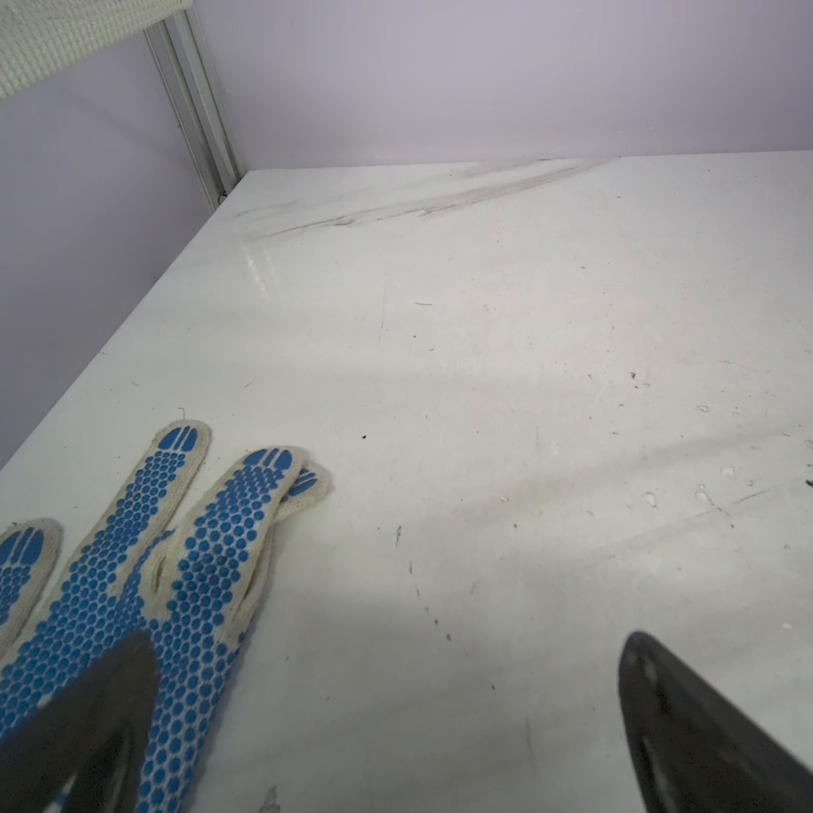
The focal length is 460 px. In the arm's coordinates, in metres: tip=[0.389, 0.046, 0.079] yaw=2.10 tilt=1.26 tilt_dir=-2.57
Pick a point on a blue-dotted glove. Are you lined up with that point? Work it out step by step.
Blue-dotted glove: pixel (107, 598)
Going straight down, the gripper lands at: (415, 737)
Offset right in the picture ~ -0.111 m
Offset up in the picture ~ 0.043 m
Picture right, in the arm's axes = (cos(yaw), sin(yaw)) = (cos(2.10), sin(2.10)) = (-0.505, 0.863)
Picture up, in the arm's axes = (-sin(yaw), cos(yaw)) = (-0.863, -0.505)
Move = offset right * picture right + offset up * picture up = -0.111 * (-0.505, 0.863) + 0.043 * (-0.863, -0.505) = (0.019, -0.118) m
Goal = tip + move = (0.389, 0.046) + (0.019, -0.118) = (0.408, -0.072) m
Length of the move = sqrt(0.019**2 + (-0.118)**2) = 0.120 m
Lined up (within 0.02 m)? 0.120 >= 0.02, so no
